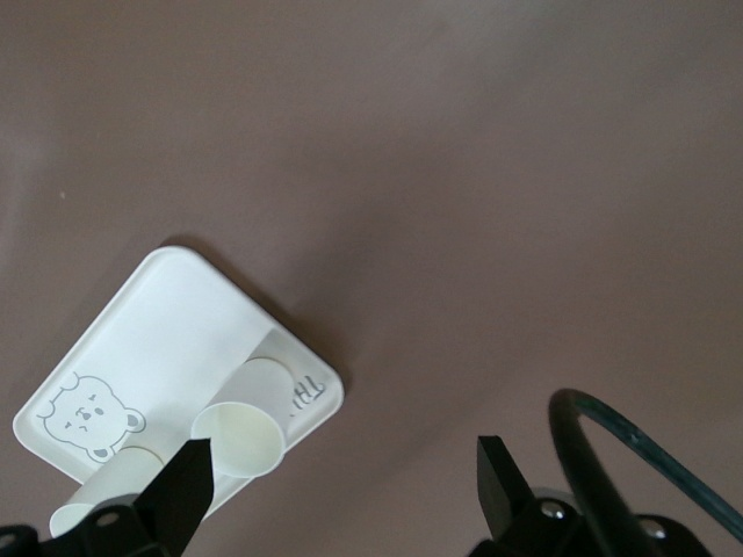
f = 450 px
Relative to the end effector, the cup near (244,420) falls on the left.
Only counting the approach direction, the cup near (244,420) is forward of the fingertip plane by 197 mm.
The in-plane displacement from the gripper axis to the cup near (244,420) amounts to 94 mm to the left and 79 mm down.
